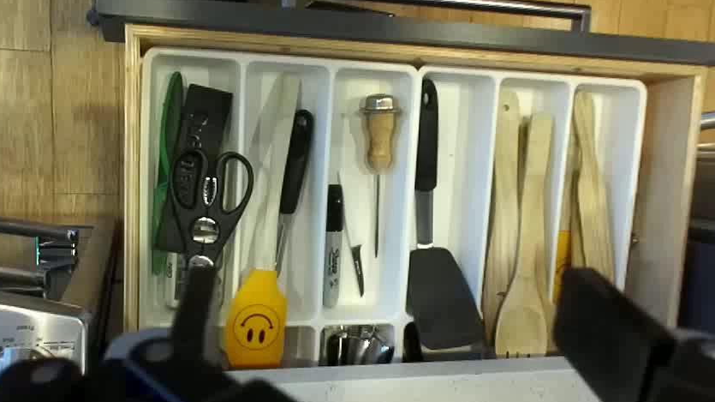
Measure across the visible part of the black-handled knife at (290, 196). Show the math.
Physical span ≈ 17.3 cm
Edge pixels: (277, 271), (306, 111)
Span in pixels = √((306 - 277)² + (271 - 111)²) = 163 px
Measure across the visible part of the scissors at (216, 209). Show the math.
Physical span ≈ 6.7 cm
Edge pixels: (175, 206), (242, 211)
Span in pixels = √((242 - 175)² + (211 - 206)²) = 67 px
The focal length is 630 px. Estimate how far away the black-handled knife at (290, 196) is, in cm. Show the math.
Depth = focal length · physical span / span in pixels = 630 · 17.3 / 163 = 66.9 cm
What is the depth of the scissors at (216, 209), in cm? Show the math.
Depth = focal length · physical span / span in pixels = 630 · 6.7 / 67 = 63.0 cm
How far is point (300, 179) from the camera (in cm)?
66.4
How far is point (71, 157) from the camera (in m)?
1.398
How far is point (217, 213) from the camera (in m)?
0.635
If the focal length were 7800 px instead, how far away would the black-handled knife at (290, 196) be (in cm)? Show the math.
Depth = focal length · physical span / span in pixels = 7800 · 17.3 / 163 = 827.9 cm
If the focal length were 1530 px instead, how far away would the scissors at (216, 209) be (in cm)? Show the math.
Depth = focal length · physical span / span in pixels = 1530 · 6.7 / 67 = 153.0 cm
